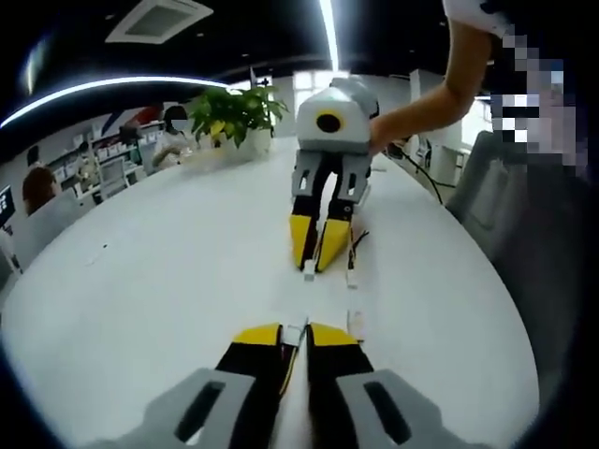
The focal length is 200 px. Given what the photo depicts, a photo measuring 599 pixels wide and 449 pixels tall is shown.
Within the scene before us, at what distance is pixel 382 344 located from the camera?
0.109 metres

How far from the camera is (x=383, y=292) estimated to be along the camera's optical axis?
15.0 cm

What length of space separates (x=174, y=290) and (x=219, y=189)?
0.309m

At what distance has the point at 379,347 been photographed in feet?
0.353

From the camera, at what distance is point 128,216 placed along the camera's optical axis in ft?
1.133

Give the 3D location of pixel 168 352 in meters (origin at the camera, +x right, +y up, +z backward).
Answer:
(-0.096, -0.090, -0.103)

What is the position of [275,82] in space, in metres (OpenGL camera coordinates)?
(-0.583, 3.903, -4.111)

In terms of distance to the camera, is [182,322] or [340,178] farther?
[340,178]

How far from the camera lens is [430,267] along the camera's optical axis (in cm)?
16.7

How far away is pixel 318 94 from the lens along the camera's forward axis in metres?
0.163

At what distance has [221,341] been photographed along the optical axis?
118 millimetres

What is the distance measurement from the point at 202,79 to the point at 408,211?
19.376 feet

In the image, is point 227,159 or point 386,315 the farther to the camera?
point 227,159

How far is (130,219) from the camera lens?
1.085 feet

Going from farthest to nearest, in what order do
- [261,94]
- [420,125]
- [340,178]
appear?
[261,94] → [420,125] → [340,178]

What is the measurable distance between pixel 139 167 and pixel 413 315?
11.368 feet

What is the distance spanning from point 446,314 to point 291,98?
5.494m
